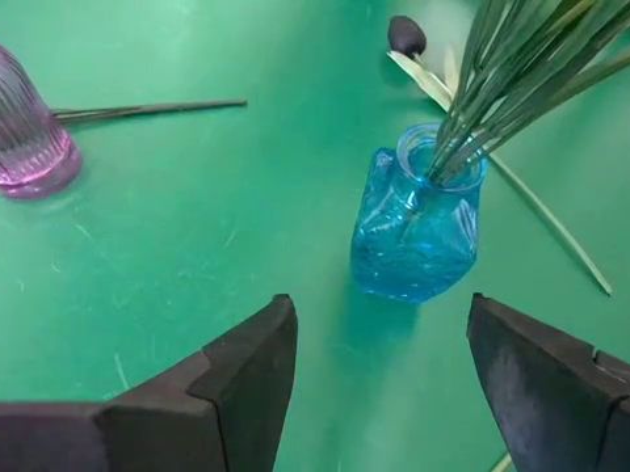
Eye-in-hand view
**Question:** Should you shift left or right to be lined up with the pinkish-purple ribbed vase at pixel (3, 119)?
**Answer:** left

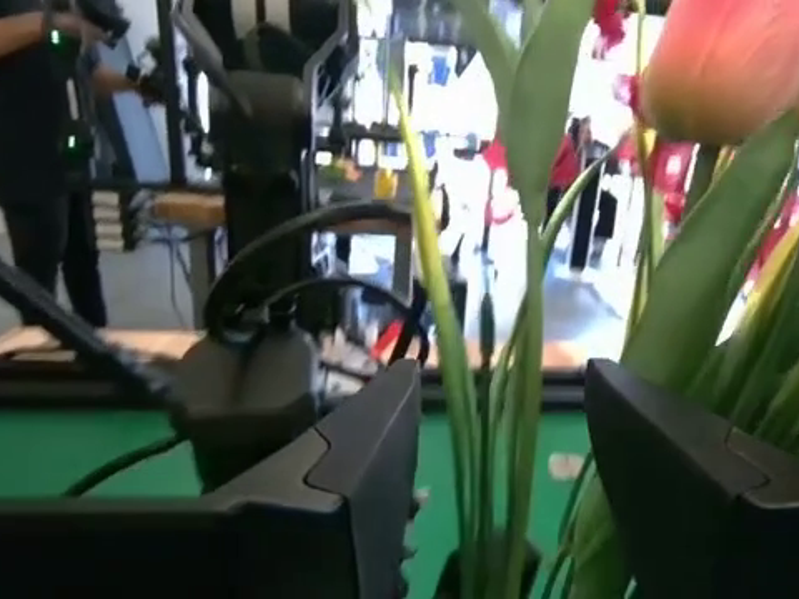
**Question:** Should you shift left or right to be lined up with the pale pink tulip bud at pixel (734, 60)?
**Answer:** right

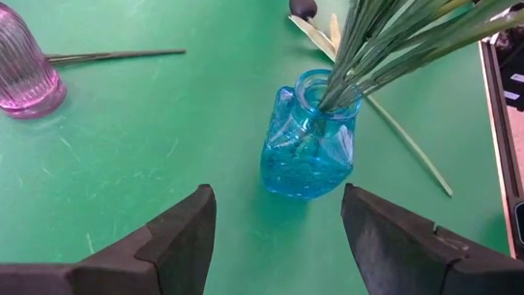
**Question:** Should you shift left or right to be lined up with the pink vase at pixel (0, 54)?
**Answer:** left

